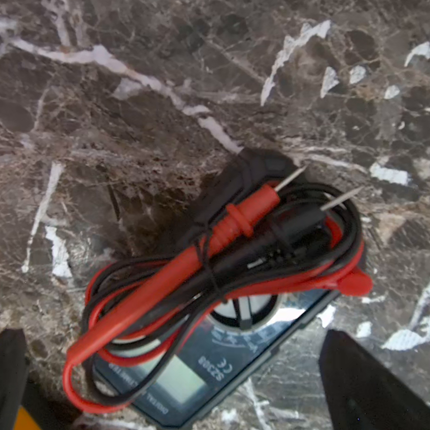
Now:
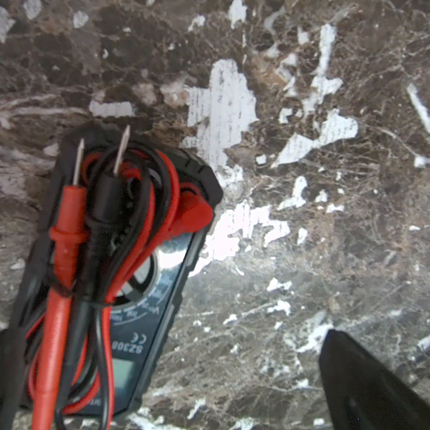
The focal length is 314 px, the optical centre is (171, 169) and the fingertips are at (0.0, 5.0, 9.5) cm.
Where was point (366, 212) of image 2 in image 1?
out of view
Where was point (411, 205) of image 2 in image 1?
out of view
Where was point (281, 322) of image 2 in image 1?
out of view
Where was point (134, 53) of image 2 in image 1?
[427, 131]
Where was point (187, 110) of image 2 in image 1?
out of view
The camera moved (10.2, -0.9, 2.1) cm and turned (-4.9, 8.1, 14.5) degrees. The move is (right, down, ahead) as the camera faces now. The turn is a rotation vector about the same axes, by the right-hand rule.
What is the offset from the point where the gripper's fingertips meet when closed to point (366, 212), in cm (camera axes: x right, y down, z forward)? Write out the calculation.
In image 1: out of view, so can't triangulate
Estimated depth ≈ 17.7 cm
Right of the camera = (x - centre x) × depth / focal length = (366 - 171) × 17.7 / 314 = 11.0 cm
Down from the camera = (y - centre y) × depth / focal length = (212 - 169) × 17.7 / 314 = 2.4 cm
Offset = (right, down, depth) - fingertips = (11.0, 2.4, 17.7) - (0.0, 5.0, 9.5) = (11.0, -2.6, 8.2) cm
Between the fingers? no
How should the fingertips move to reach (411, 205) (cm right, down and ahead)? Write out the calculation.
In image 1: out of view, so can't triangulate
Estimated depth ≈ 18.3 cm
Right of the camera = (x - centre x) × depth / focal length = (411 - 171) × 18.3 / 314 = 14.0 cm
Down from the camera = (y - centre y) × depth / focal length = (205 - 169) × 18.3 / 314 = 2.1 cm
Offset = (right, down, depth) - fingertips = (14.0, 2.1, 18.3) - (0.0, 5.0, 9.5) = (14.0, -2.9, 8.8) cm
Between the fingers? no
